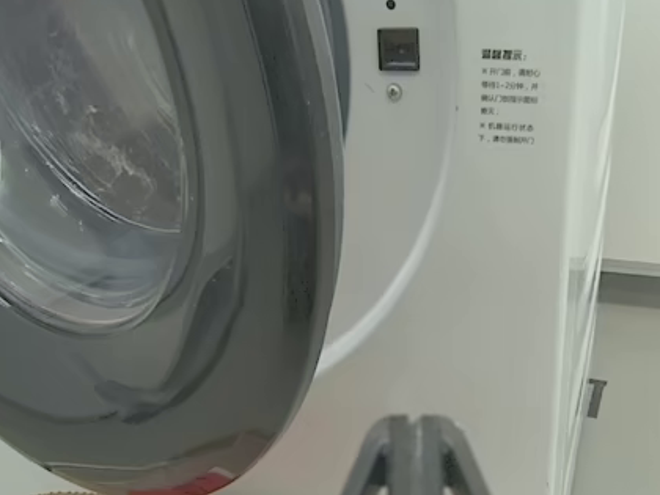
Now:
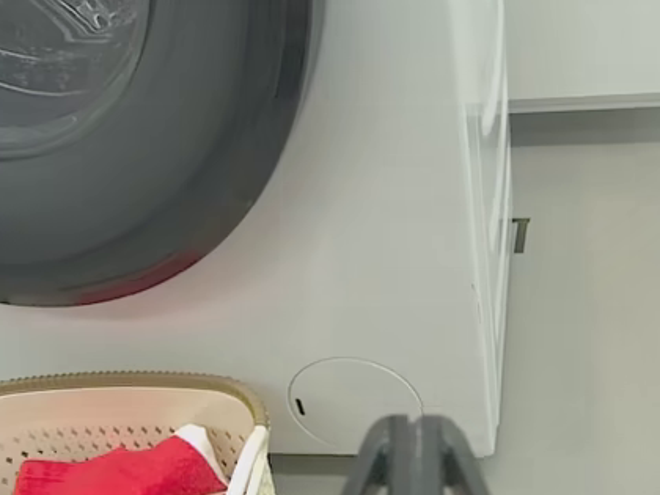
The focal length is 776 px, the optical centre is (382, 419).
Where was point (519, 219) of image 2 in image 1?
[596, 380]
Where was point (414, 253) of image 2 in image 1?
[491, 443]
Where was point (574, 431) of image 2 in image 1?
out of view
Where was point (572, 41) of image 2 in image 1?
out of view
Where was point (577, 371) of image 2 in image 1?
out of view
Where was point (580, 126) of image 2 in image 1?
out of view
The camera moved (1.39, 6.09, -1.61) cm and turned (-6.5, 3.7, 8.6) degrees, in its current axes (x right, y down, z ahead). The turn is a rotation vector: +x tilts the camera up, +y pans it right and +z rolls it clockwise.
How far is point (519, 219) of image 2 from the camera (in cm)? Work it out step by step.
Same point in image 1: (596, 380)
Lens distortion: small
With the camera's turn undone = (596, 380) rotated by (6.5, -3.7, -8.6) degrees = (531, 264)
Parallax in y = 264 - 219 = 45 px
Pixels from centre = 264 - 419 = -155 px
Depth = (focal length · move down - pixels from centre · move ahead) / parallax = (776 · 6.09 - (-155) · (-1.61)) / 45 = (4725.84 - 249.55) / 45 = 4476.29 / 45 = 99.5 cm
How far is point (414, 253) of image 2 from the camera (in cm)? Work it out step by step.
Same point in image 1: (491, 443)
Lens distortion: small
With the camera's turn undone = (491, 443) rotated by (6.5, -3.7, -8.6) degrees = (437, 342)
Parallax in y = 342 - 253 = 89 px
Pixels from centre = 342 - 419 = -77 px
Depth = (focal length · move down - pixels from centre · move ahead) / parallax = (776 · 6.09 - (-77) · (-1.61)) / 89 = (4725.84 - 123.97) / 89 = 4601.87 / 89 = 51.7 cm
